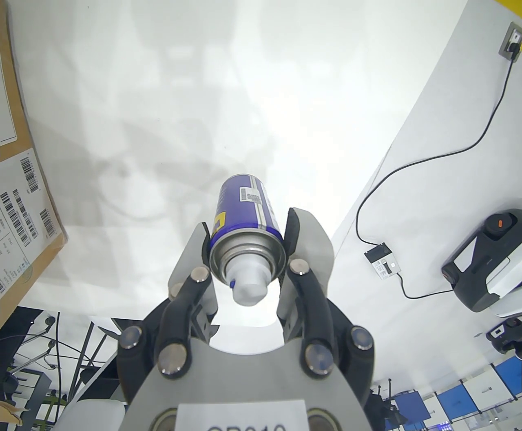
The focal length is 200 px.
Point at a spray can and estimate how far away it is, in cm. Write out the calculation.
Location: (247, 250)
Endpoints: (210, 240), (282, 240)
Apparent size = 282 − 210 = 72 px
Actual size ≈ 3.7 cm
Depth = focal length × actual size / apparent size = 200 × 3.7 / 72 = 10.3 cm
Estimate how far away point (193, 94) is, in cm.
15.3
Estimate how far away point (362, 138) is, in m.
0.184
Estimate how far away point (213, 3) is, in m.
0.121
